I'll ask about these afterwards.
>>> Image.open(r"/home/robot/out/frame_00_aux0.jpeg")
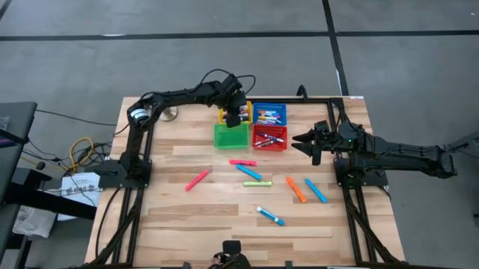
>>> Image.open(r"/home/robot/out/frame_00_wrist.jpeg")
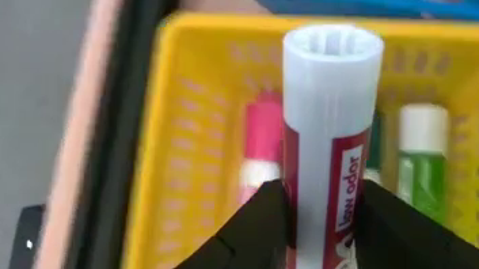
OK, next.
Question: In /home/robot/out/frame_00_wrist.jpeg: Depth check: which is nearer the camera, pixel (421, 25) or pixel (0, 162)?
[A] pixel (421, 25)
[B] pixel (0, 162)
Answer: A

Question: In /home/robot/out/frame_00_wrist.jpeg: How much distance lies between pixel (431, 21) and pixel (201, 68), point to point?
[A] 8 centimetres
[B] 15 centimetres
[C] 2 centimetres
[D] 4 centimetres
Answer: A

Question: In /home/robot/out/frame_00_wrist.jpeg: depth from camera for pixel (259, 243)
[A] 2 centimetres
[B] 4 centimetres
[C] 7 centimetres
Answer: C

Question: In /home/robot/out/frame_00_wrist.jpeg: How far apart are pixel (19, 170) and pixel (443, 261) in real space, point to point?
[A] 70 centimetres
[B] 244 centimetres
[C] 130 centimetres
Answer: C

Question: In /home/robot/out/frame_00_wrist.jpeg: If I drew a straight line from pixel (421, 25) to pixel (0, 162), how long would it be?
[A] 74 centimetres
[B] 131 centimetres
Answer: B

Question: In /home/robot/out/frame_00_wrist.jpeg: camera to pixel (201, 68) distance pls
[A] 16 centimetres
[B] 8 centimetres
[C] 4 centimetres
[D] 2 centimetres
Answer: A

